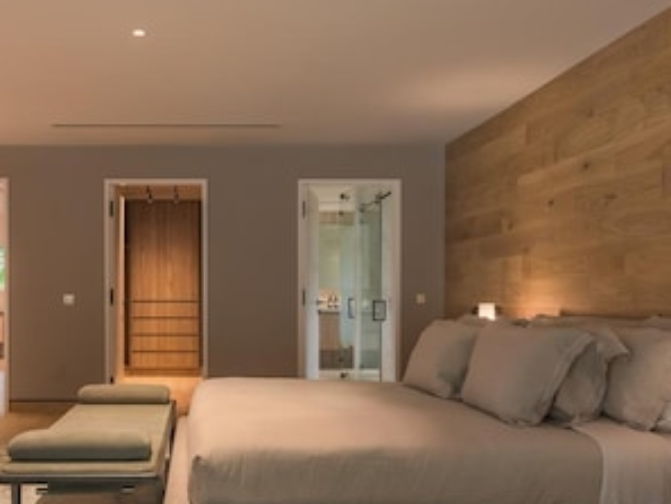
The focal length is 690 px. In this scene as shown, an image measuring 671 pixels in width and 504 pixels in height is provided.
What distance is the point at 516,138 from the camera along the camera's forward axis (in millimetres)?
5281

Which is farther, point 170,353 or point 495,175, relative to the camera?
point 170,353

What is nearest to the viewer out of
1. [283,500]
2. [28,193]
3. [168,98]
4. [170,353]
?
[283,500]

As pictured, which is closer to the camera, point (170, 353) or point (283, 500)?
point (283, 500)

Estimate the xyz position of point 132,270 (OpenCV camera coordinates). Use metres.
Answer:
(-2.86, 0.25, 9.29)

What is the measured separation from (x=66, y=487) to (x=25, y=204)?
430cm

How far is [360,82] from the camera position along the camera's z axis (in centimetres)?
467

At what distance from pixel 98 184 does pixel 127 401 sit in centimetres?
307

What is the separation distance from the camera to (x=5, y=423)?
16.9 feet

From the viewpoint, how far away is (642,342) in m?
3.16

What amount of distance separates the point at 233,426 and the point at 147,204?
7196mm

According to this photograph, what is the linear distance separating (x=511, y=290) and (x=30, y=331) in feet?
13.6

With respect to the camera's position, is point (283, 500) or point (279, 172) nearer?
point (283, 500)

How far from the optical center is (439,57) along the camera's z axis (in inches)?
168

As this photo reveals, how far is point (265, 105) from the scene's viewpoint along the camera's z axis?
16.7 ft

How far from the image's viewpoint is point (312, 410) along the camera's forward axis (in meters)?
3.08

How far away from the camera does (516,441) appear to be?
2.71m

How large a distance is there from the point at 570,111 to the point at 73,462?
3557 millimetres

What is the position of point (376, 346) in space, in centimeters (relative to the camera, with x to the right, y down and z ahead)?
(36, 95, 694)

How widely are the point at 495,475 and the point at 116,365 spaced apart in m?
4.50

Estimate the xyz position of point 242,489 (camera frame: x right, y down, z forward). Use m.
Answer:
(-0.34, 0.86, 2.45)

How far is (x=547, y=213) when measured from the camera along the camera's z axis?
15.6 ft

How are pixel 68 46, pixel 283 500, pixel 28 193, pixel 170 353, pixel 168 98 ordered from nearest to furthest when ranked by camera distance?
pixel 283 500 → pixel 68 46 → pixel 168 98 → pixel 28 193 → pixel 170 353
